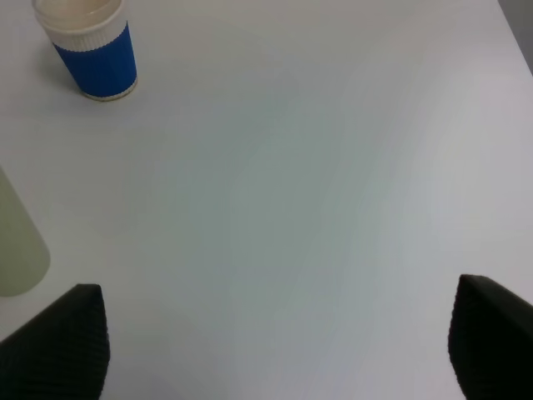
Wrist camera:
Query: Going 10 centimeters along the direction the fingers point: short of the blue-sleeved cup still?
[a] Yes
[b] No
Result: a
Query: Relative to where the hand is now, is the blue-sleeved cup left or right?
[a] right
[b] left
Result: b
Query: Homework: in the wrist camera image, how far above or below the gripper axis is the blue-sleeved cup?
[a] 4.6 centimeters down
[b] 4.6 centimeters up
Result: b
